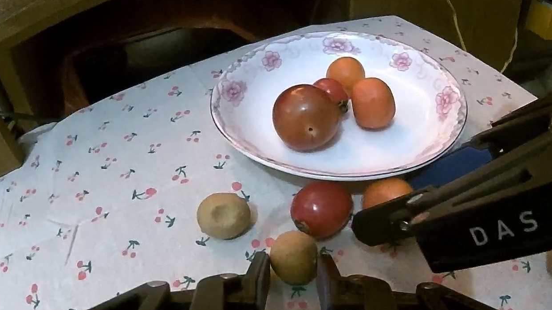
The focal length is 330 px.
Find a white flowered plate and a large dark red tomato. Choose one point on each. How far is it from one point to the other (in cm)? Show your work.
White flowered plate: at (419, 160), depth ≈ 17.6 cm
Large dark red tomato: at (305, 117), depth ≈ 19.6 cm
Offset across the image ≈ 6.9 cm
Depth offset = 19.6 - 17.6 = 2.0 cm
Distance = √(offset across the image² + depth offset²) = √(6.9² + 2.0²) = 7.2 cm
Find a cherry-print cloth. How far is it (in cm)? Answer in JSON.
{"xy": [92, 187], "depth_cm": 21.4}
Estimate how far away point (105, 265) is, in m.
0.171
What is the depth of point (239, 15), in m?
0.368
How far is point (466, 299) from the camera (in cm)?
8.3
